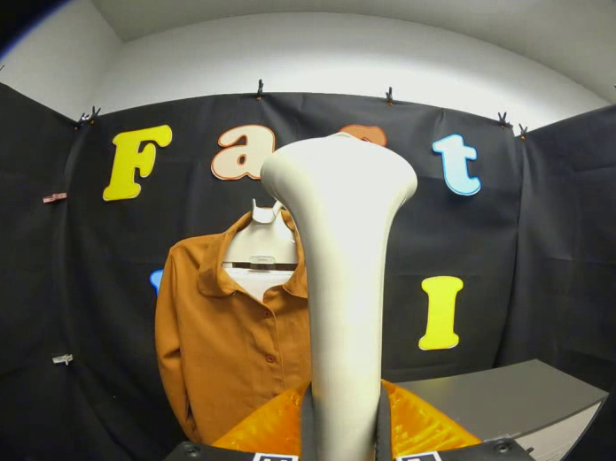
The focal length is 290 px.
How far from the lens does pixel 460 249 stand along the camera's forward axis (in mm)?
921

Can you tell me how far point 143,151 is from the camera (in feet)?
3.10

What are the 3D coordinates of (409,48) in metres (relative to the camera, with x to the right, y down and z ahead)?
(0.446, -1.070, 1.109)

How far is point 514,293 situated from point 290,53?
4.928 feet

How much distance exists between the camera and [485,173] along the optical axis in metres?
0.94

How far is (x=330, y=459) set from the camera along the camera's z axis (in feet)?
0.30

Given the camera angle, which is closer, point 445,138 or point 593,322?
point 593,322

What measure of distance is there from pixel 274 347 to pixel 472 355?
33.52 inches

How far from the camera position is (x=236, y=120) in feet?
3.19

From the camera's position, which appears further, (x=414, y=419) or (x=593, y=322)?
(x=593, y=322)

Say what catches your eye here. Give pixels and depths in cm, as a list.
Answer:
- shirt [228, 345]: 47.0 cm

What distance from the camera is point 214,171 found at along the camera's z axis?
0.93 meters

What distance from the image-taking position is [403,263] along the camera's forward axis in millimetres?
911

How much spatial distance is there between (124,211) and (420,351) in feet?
3.95

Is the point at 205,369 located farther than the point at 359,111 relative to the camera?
No

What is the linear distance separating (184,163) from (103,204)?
38.2cm

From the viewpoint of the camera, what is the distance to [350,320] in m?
0.11

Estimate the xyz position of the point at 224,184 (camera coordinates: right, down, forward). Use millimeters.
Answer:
(-278, -178, 929)
